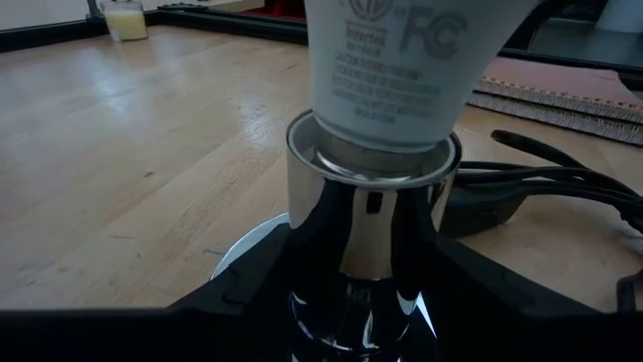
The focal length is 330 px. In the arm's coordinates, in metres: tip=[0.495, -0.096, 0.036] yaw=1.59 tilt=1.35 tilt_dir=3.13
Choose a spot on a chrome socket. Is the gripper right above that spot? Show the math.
Chrome socket: at (372, 217)
Spot straight below the gripper: (338, 308)
Error right in the image: about -0.003 m
Error up in the image: about -0.026 m, ignoring height (the point only appears above the landing spot because of the viewpoint)
Image right, in the arm's axes = (cos(yaw), sin(yaw)) = (cos(1.59), sin(1.59)) = (-0.019, 1.000)
Image up, in the arm's axes = (-sin(yaw), cos(yaw)) = (-1.000, -0.019)
Move = error right * image right + error up * image up = -0.003 * (-0.019, 1.000) + (-0.026) * (-1.000, -0.019) = (0.026, -0.003) m
Goal = tip + move = (0.495, -0.096) + (0.026, -0.003) = (0.521, -0.099) m
Length of the move = sqrt(0.026^2 + (-0.003)^2) = 0.026 m
Lined up (within 0.02 m)? 0.026 >= 0.02, so no
